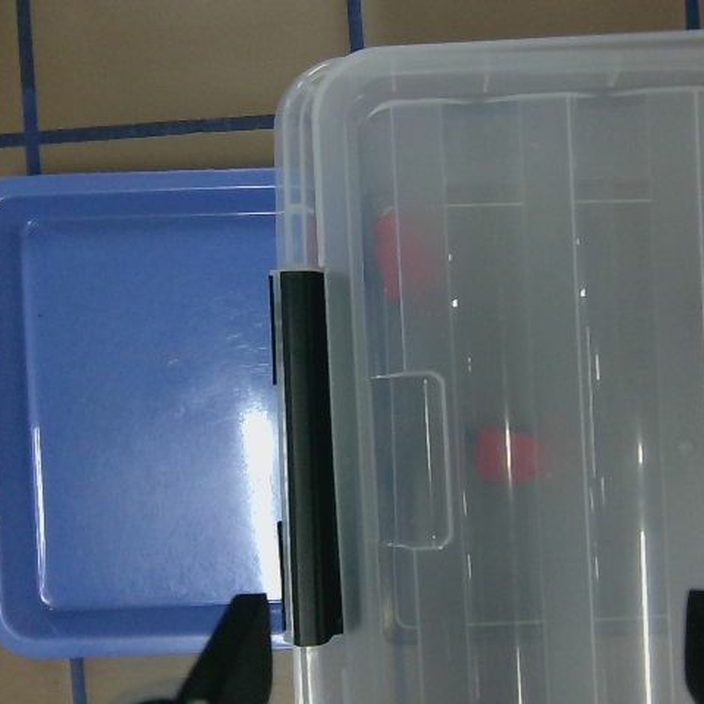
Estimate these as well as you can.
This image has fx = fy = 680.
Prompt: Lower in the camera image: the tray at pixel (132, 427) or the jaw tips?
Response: the jaw tips

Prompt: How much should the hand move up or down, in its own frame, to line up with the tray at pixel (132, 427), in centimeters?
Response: 2.9 cm down

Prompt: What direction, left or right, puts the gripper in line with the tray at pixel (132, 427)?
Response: left

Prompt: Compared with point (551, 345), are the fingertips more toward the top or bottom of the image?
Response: bottom

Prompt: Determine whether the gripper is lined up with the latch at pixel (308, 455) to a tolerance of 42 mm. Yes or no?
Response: no

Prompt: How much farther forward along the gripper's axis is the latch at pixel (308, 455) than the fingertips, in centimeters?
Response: 15.7 cm

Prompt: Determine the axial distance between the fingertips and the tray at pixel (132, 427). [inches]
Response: 12.8 in

